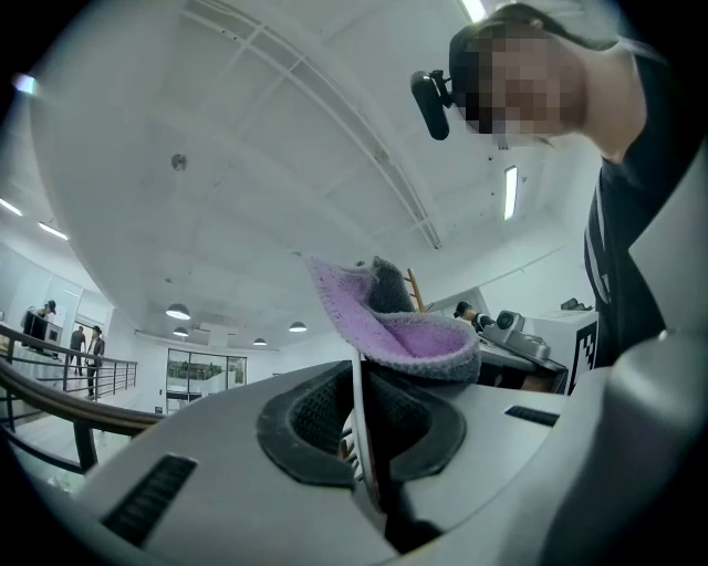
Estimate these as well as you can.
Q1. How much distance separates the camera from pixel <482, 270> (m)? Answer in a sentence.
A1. Pixel <482, 270> sits about 3.2 meters away.

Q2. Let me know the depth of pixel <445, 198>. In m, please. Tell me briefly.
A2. Close to 2.7 meters.

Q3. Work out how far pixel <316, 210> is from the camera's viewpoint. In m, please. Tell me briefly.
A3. Roughly 2.8 meters from the viewpoint.

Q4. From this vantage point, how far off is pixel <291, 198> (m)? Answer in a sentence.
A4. Pixel <291, 198> sits about 2.5 meters away.

